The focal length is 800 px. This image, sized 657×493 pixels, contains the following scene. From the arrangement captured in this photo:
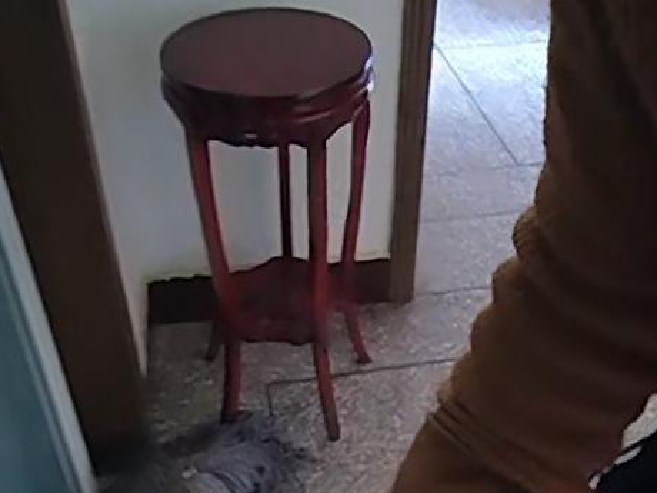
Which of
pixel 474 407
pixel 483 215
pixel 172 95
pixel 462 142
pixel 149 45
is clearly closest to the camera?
pixel 474 407

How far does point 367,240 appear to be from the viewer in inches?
63.95

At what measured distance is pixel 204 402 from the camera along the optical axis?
1.56 m

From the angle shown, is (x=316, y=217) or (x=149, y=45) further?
(x=149, y=45)

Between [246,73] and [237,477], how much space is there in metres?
0.63

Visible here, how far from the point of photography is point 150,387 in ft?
5.10

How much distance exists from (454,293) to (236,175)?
0.67 metres

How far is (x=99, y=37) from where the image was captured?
4.281 ft

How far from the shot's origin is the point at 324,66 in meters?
1.32

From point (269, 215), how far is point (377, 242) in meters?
0.28

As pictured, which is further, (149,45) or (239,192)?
(149,45)

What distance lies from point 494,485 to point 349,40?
1.02 meters

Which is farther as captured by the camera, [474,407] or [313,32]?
[313,32]

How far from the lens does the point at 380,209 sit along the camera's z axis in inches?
63.36

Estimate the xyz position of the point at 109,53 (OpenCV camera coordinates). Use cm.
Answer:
(-36.9, -32.4, 135.2)

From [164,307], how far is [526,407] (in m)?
1.30

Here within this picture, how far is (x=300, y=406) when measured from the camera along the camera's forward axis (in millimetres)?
1519

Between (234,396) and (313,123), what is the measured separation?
608 millimetres

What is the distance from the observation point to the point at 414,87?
58.38 inches

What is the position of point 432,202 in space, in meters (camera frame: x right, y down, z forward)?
(0.266, -0.113, 2.045)

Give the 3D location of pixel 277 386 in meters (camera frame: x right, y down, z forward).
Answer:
(-0.099, 0.272, 1.548)

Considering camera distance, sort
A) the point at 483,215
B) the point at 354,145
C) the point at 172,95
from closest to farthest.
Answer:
the point at 172,95 < the point at 354,145 < the point at 483,215

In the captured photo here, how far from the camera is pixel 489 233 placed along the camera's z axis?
6.558ft
